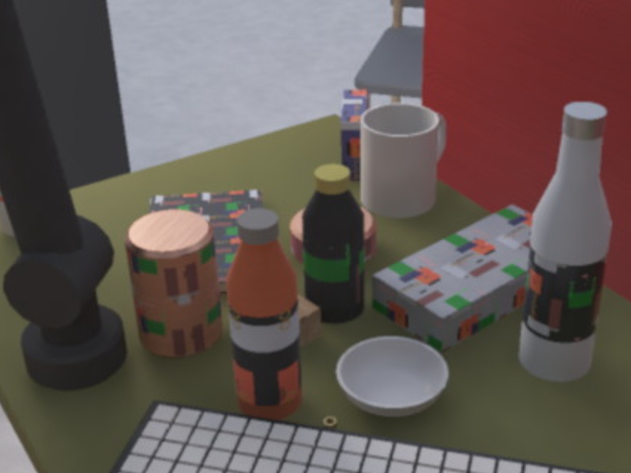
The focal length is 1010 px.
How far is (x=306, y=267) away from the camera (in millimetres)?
892

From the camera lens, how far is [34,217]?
2.520 ft

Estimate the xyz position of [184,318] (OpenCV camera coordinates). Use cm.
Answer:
(-10.9, 6.8, 84.5)

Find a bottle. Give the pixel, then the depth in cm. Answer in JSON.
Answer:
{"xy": [334, 246], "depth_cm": 86.3}

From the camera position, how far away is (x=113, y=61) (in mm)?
2152

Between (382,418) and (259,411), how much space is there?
0.098 meters

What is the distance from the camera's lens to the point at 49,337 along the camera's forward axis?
83.1cm

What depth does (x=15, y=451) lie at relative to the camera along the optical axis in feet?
6.728

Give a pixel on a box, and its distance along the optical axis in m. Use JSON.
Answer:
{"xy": [352, 131], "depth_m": 1.101}

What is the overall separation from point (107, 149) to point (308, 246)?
1.432m

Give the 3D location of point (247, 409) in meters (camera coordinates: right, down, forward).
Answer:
(-0.054, 0.138, 0.802)

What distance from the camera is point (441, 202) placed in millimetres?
1087

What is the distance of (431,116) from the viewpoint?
3.478 ft

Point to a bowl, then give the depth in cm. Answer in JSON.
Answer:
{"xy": [392, 375], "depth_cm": 83.6}

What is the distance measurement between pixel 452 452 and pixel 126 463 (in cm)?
23.9

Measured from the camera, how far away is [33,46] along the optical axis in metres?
1.985

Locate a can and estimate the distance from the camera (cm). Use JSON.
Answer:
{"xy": [174, 282], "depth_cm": 82.5}
